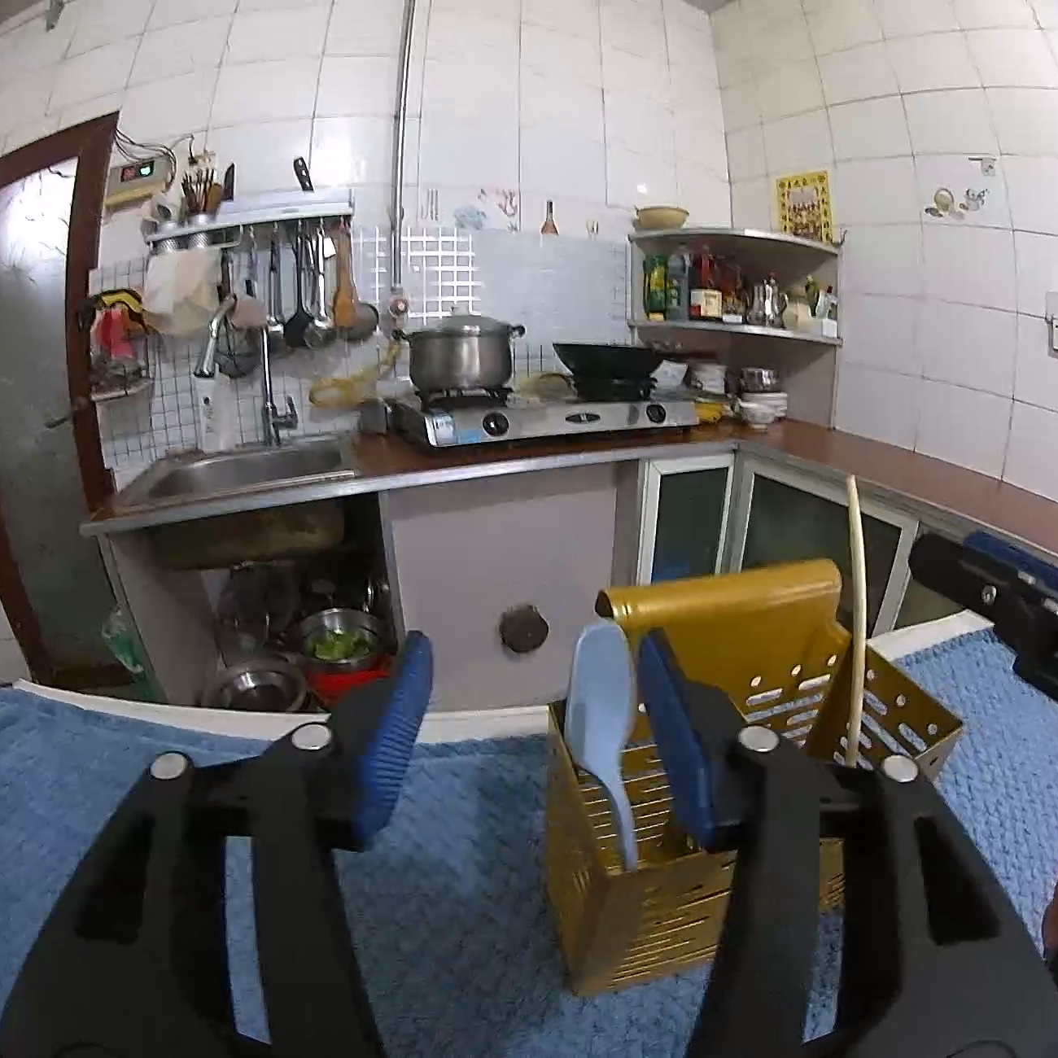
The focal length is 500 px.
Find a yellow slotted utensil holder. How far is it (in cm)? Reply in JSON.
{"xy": [655, 915], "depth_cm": 11.3}
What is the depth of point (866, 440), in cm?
132.5
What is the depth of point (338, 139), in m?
1.055
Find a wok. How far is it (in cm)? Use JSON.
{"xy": [607, 359], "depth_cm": 121.9}
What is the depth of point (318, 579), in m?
1.337
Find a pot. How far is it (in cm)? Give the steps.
Location: (462, 356)
Edge pixels: (409, 361), (512, 351)
Span in the image = √((512 − 409)² + (361 − 351)²) = 103 px
Actual span ≈ 23.7 cm
Distance = focal length × actual span ÷ span in the image = 500 × 23.7 ÷ 103 = 115.0 cm
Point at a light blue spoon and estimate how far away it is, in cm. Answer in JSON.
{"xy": [603, 721], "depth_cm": 15.1}
